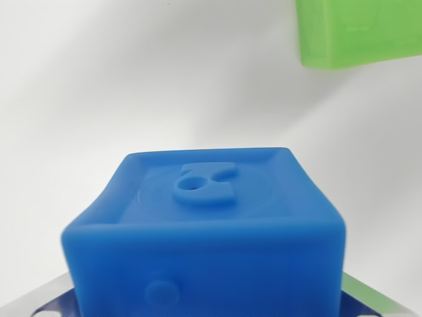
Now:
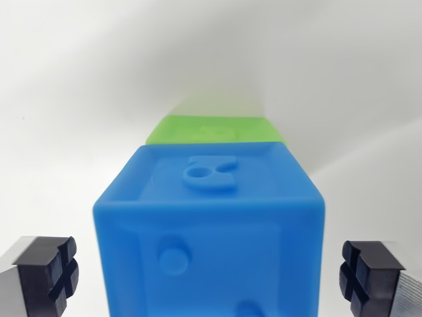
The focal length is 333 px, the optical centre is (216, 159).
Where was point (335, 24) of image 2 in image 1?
out of view
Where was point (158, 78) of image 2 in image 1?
out of view
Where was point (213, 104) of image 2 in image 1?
out of view
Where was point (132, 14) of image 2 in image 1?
out of view
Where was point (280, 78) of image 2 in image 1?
out of view
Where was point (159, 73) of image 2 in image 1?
out of view
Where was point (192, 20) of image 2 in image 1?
out of view
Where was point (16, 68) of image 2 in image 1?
out of view
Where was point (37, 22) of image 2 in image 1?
out of view
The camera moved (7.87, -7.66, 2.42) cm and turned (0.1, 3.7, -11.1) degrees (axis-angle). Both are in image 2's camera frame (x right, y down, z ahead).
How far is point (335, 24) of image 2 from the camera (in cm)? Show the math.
Match in image 1: out of view, so can't triangulate
Estimated depth: about 16.3 cm
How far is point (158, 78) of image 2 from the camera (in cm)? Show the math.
Match in image 1: out of view, so can't triangulate
Estimated depth: about 17.1 cm
